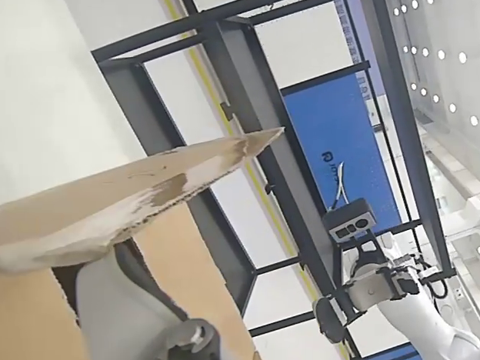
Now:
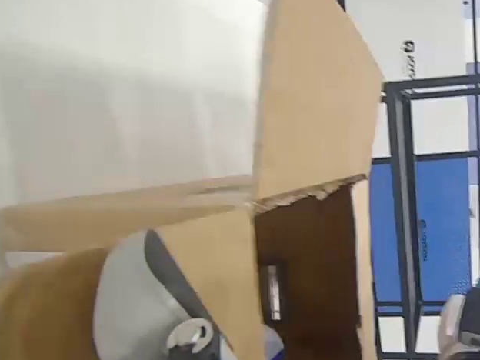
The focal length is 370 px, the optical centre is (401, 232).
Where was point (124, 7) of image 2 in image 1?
out of view
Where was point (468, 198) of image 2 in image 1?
[367, 114]
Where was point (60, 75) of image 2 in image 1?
out of view
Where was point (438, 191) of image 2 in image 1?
[335, 117]
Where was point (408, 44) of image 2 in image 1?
out of view
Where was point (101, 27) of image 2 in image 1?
out of view
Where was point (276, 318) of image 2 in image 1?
hidden
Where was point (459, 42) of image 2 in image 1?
out of view
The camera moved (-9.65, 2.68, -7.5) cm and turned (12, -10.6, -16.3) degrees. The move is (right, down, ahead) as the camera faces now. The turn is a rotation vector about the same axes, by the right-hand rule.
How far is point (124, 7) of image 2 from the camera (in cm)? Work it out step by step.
Match in image 1: out of view, so can't triangulate
Depth ≈ 28.4 cm
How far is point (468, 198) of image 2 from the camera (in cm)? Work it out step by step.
Match in image 1: (367, 114)
Lens distortion: small
Corrected for the turn = (367, 114) rotated by (-12, 10.6, 16.3) degrees = (458, 199)
Shift in x = 458 - 468 = -10 px
Pixels from centre = 458 - 401 = 57 px
Depth = (focal length × move right - pixels from centre × move ahead) / shift = (370 × (-9.65) - 57 × (-7.5)) / (-10) = (-3570.5 - (-427.5)) / (-10) = -3143 / (-10) = 314.3 cm
